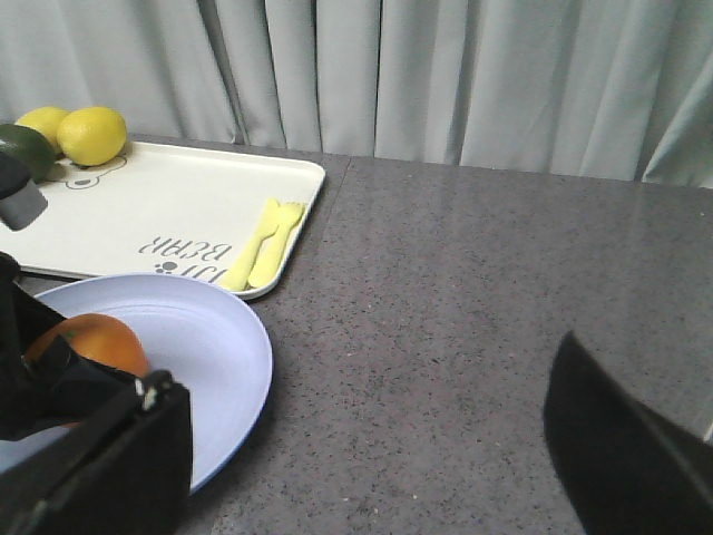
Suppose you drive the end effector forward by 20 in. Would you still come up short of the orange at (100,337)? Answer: nope
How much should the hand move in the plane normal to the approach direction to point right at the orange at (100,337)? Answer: 6.5 in to the left and 4.0 in down
